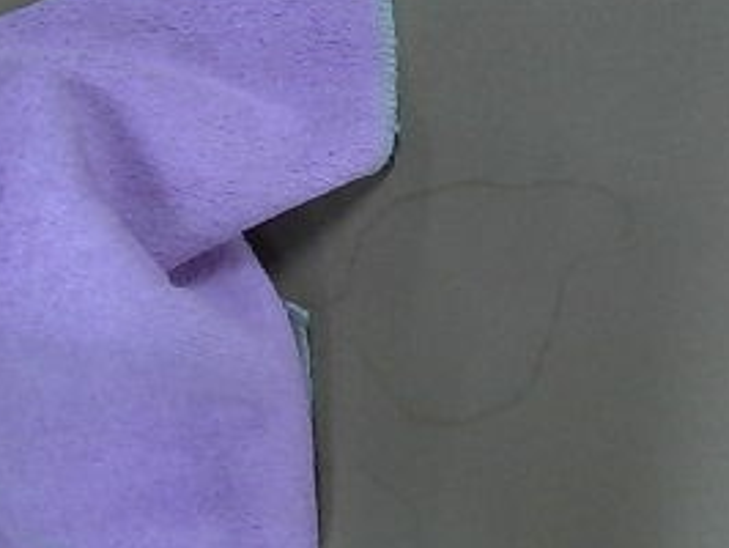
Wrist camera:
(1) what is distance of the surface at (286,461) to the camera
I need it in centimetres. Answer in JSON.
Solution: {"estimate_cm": 34.0}
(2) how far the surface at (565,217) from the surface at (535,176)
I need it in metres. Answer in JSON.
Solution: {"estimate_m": 0.014}
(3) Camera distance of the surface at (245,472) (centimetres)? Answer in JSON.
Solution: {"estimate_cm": 34.0}
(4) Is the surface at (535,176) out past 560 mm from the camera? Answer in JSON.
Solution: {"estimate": false}
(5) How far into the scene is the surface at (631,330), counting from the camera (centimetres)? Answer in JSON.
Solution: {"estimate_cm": 34.1}
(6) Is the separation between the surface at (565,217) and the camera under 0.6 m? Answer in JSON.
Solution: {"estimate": true}
